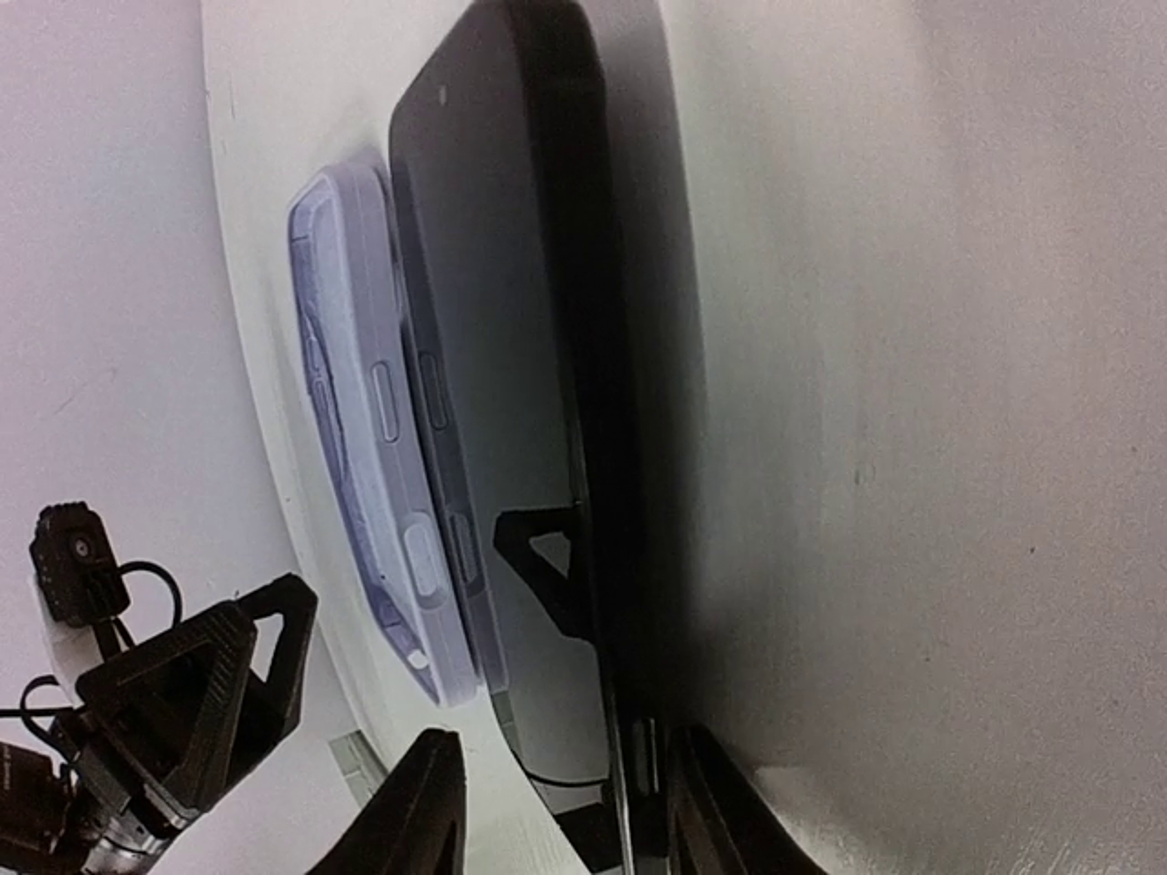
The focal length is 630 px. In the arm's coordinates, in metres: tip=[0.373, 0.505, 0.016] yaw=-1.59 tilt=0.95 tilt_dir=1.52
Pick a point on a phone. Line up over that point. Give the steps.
Phone: pixel (531, 420)
Where the gripper would land: (586, 746)
Offset right in the picture ≈ -0.012 m
Offset up in the picture ≈ 0.055 m
Picture right, in the arm's axes = (cos(yaw), sin(yaw)) = (cos(-1.59), sin(-1.59)) = (-0.019, -1.000)
Picture up, in the arm's axes = (-sin(yaw), cos(yaw)) = (1.000, -0.019)
Move = offset right · picture right + offset up · picture up = -0.012 · (-0.019, -1.000) + 0.055 · (1.000, -0.019) = (0.055, 0.011) m
Goal = tip + move = (0.373, 0.505) + (0.055, 0.011) = (0.428, 0.516) m
Length of the move = √(0.055² + 0.011²) = 0.056 m
Lined up before moving (within 0.02 m)? 0.056 ≥ 0.02, so no
